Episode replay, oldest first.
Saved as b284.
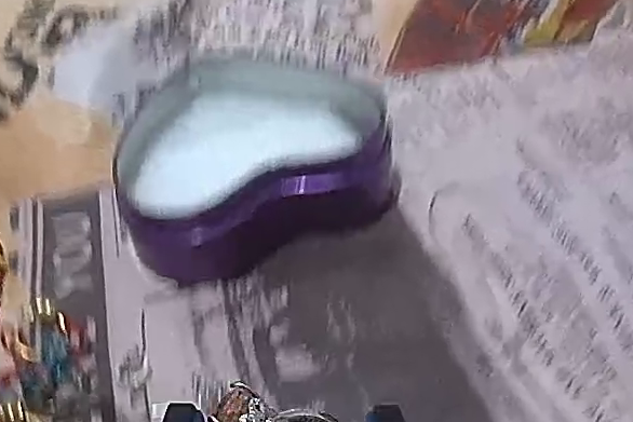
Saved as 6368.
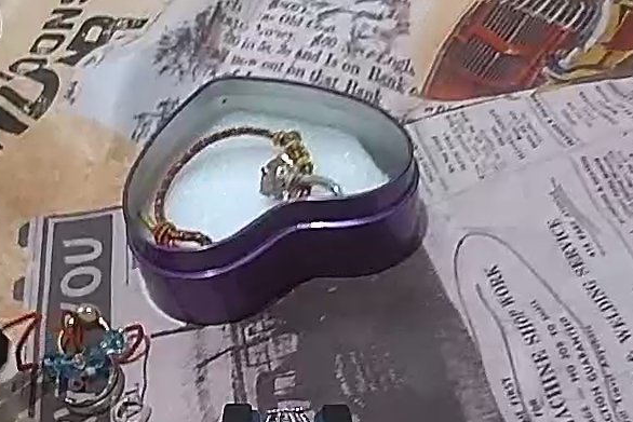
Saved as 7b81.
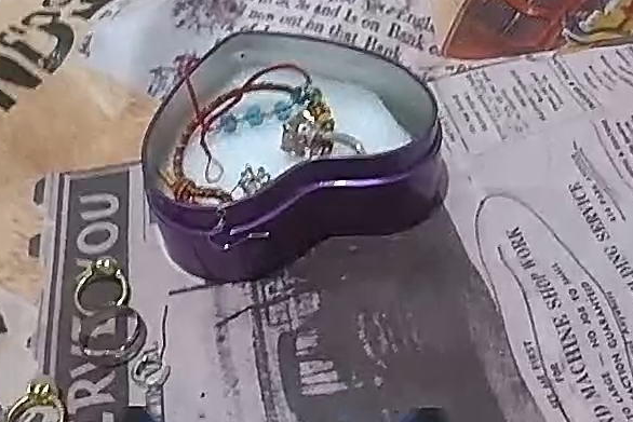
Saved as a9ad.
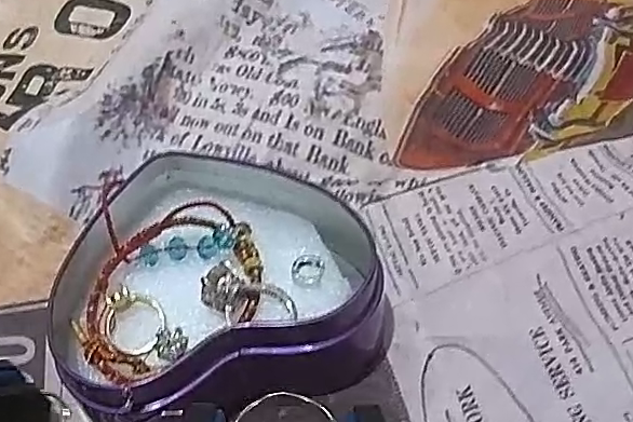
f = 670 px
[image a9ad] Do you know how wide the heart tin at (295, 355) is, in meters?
0.102
